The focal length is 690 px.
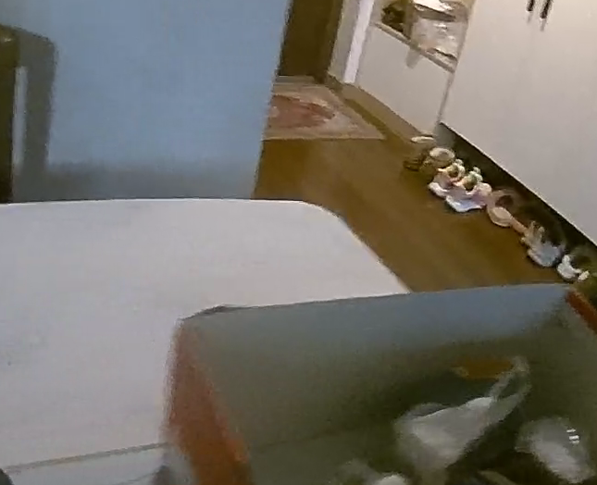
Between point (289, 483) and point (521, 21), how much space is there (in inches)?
86.60

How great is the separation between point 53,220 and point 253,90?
2.894 feet

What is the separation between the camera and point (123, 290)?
0.507 metres

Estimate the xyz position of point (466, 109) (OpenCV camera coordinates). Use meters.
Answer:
(0.633, -0.505, 2.515)

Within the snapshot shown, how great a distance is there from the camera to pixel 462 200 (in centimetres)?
239.7

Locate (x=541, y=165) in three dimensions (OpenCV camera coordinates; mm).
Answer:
(817, -272, 2223)

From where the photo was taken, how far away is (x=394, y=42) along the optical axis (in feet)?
9.457

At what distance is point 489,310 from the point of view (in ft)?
1.388

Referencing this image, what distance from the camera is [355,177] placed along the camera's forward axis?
2.507 m

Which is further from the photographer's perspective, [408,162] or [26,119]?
[408,162]

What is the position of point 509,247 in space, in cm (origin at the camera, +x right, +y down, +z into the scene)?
(72.5, 0.8, 229.9)

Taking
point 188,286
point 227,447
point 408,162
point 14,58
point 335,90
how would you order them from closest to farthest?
point 227,447 → point 188,286 → point 14,58 → point 408,162 → point 335,90

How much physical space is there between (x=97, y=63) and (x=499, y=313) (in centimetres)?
99.3

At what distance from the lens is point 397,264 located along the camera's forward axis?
207.5 centimetres

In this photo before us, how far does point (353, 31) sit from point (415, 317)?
2.845 meters

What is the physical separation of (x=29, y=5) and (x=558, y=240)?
181.6 centimetres

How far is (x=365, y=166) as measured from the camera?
2.600 meters

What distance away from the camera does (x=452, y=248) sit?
2212mm

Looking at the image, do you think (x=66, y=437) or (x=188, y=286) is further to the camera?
(x=188, y=286)

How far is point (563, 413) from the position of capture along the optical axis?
1.450 ft

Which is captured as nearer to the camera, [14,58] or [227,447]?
[227,447]

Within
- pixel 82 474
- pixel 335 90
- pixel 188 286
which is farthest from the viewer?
pixel 335 90

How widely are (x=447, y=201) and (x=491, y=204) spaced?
160mm
